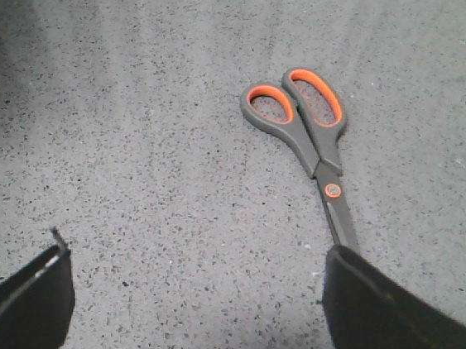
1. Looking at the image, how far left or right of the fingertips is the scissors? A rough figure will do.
8 cm to the right
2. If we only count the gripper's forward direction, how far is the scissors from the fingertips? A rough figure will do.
19 cm
